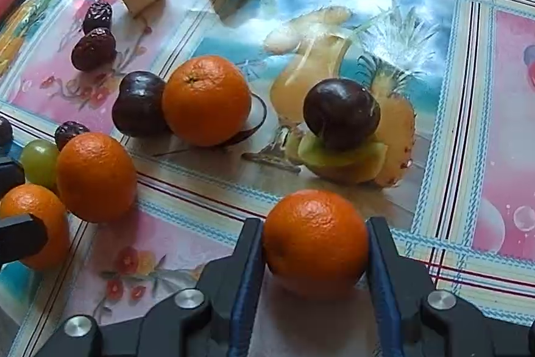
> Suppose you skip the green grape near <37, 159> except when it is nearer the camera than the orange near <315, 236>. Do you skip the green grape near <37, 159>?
yes
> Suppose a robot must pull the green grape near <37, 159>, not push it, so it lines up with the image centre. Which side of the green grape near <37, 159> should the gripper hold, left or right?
right
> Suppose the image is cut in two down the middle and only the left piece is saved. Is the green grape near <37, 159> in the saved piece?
yes
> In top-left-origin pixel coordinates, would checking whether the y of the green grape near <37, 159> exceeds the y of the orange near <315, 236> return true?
no
